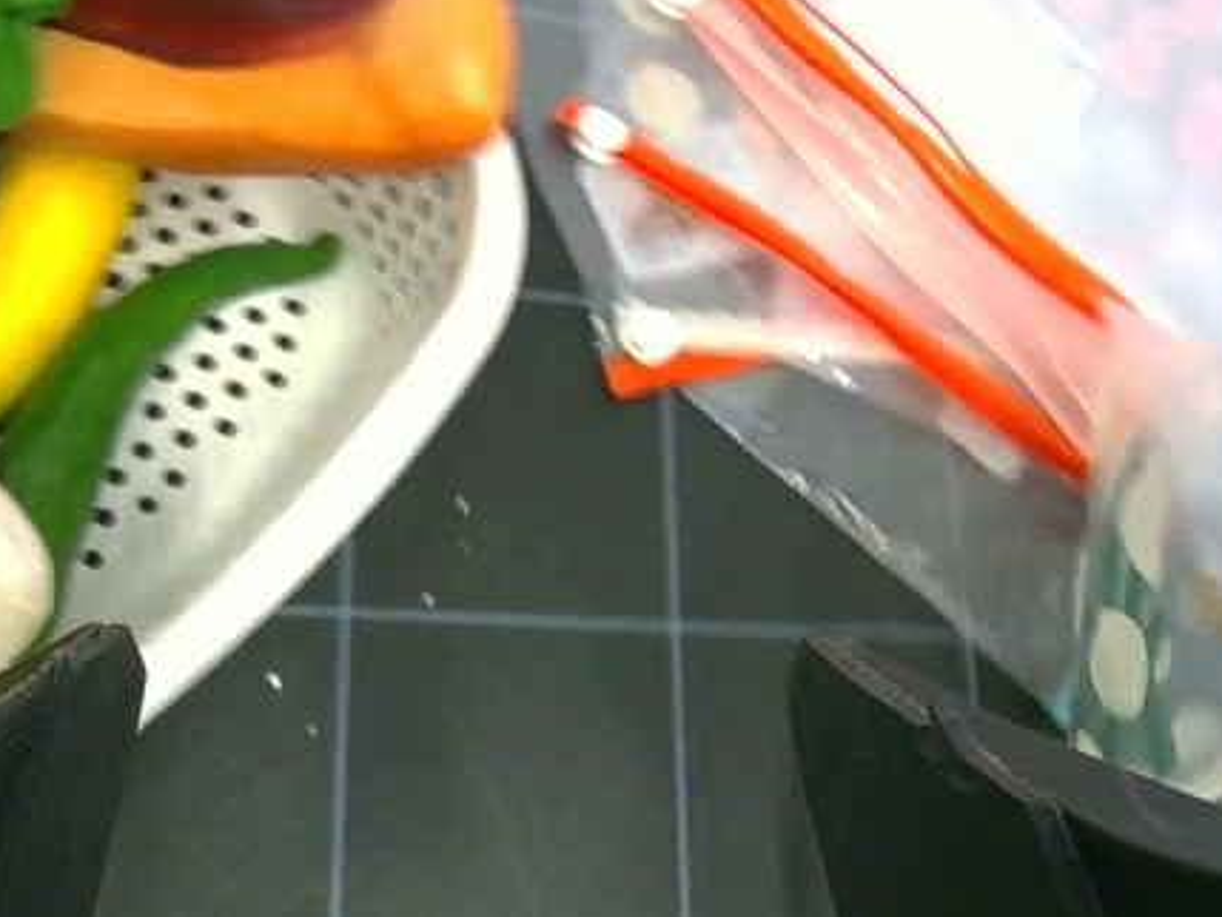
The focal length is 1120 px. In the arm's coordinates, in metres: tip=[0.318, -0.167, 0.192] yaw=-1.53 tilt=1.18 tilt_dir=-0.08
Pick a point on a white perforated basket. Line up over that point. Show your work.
White perforated basket: pixel (294, 408)
Spot straight below the gripper: (297, 764)
Gap right in the image ≈ -0.006 m
Gap up in the image ≈ 0.102 m
Image right, in the arm's axes = (cos(yaw), sin(yaw)) = (cos(-1.53), sin(-1.53)) = (0.041, -0.999)
Image up, in the arm's axes = (-sin(yaw), cos(yaw)) = (0.999, 0.041)
Move = gap right × image right + gap up × image up = -0.006 × (0.041, -0.999) + 0.102 × (0.999, 0.041) = (0.102, 0.010) m
Target = tip + move = (0.318, -0.167) + (0.102, 0.010) = (0.420, -0.157) m
Distance to move = √(0.102² + 0.010²) = 0.102 m
Lined up already (within 0.02 m)? 0.102 ≥ 0.02, so no
